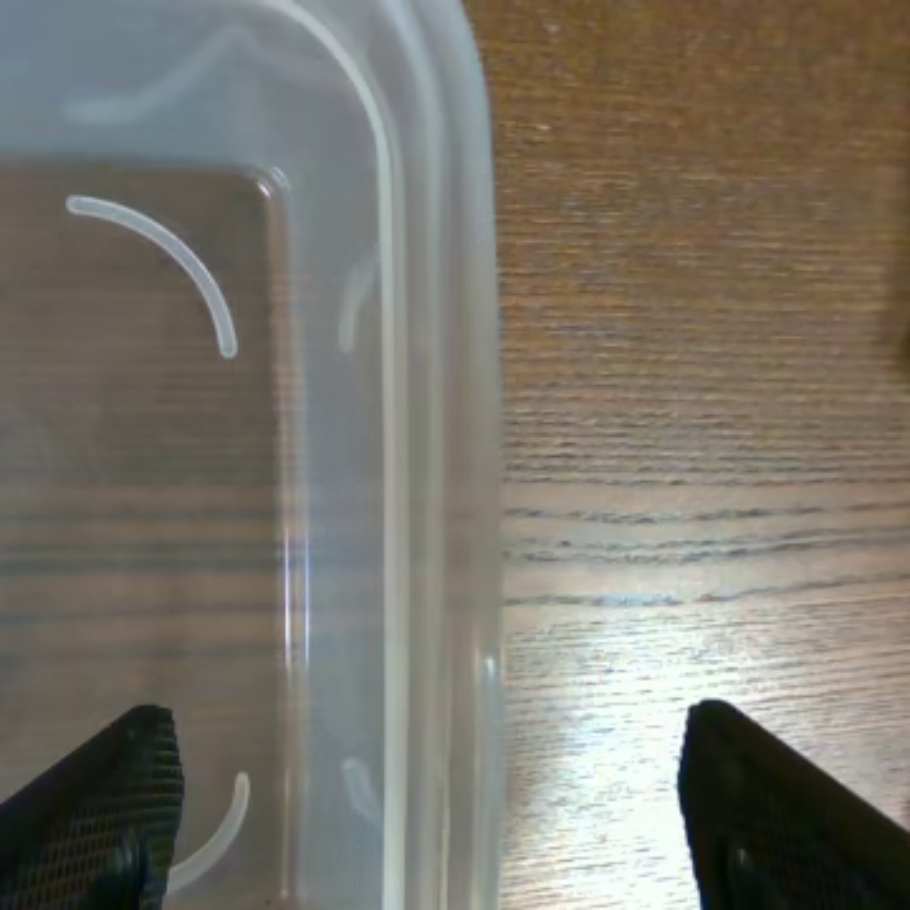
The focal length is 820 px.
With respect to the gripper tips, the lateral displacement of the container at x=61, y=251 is 0.068 meters to the left.
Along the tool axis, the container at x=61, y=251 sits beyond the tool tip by 0.080 meters.
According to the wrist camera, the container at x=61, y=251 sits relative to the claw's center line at 0.040 meters up.
